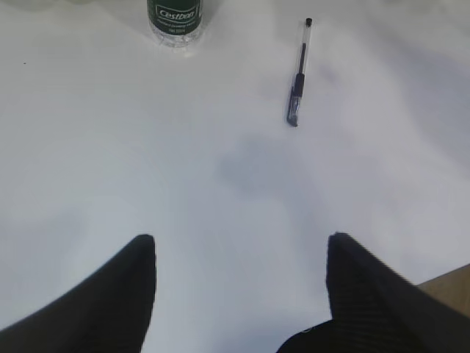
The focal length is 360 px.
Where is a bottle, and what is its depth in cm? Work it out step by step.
Location: (175, 18)
Edges: (150, 23), (200, 23)
Span in the image = 200 − 150 = 50 px
Physical span ≈ 5.5 cm
Depth = focal length × physical span / span in the image = 360 × 5.5 / 50 = 39.6 cm
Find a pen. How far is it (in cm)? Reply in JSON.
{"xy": [297, 88], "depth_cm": 41.9}
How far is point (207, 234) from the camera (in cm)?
35.9
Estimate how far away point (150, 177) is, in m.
0.368
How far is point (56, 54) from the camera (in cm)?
39.6
